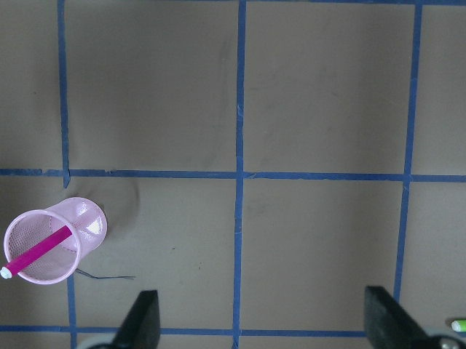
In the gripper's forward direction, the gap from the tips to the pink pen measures 247 mm.
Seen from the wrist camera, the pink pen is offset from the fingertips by 239 mm to the left.
